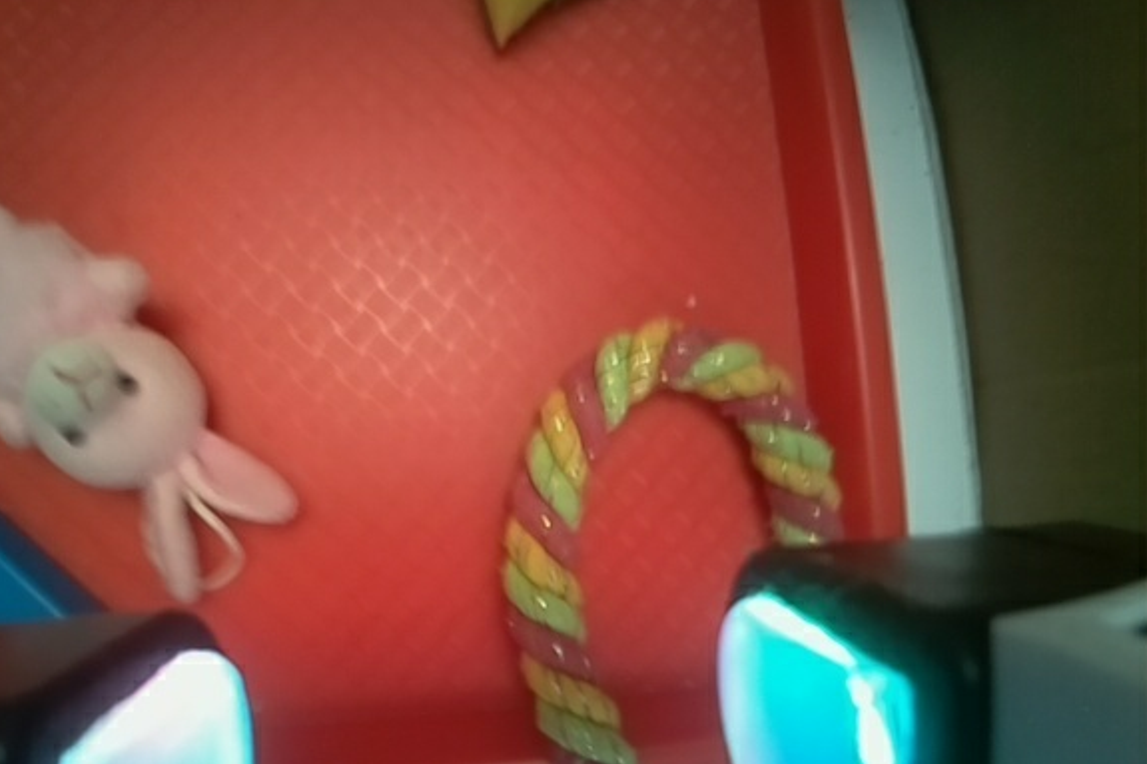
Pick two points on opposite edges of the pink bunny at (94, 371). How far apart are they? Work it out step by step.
True size ≈ 4.0 cm
Endpoints: (9, 437), (146, 331)
Size in pixels = sqrt((146 - 9)^2 + (437 - 331)^2) = 173 px
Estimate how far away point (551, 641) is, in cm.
15.4
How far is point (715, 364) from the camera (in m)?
0.16
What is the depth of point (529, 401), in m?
0.18
